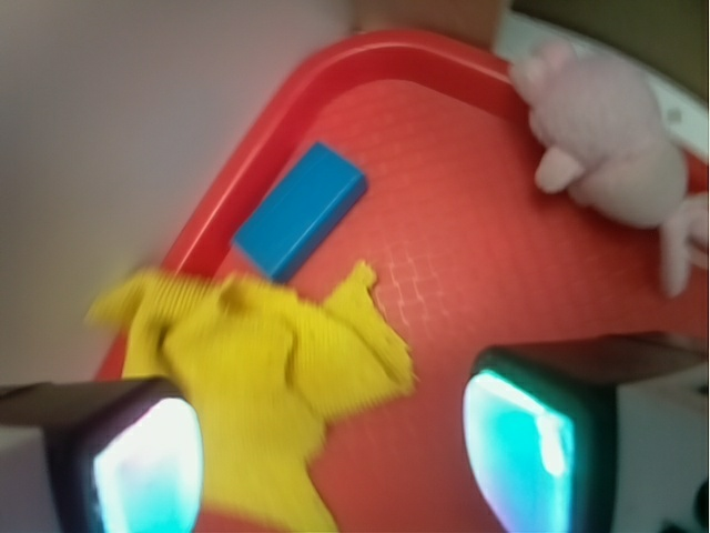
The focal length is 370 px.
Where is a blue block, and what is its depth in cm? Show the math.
Location: (303, 210)
Edges: (255, 264), (345, 159)
Size in pixels = √((345 − 255)² + (264 − 159)²) = 138 px
True size ≈ 6.3 cm
Distance from the camera = focal length × true size ÷ size in pixels = 370 × 6.3 ÷ 138 = 16.9 cm
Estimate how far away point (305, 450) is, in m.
0.151
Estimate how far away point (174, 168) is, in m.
0.159
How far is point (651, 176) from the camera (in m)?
0.113
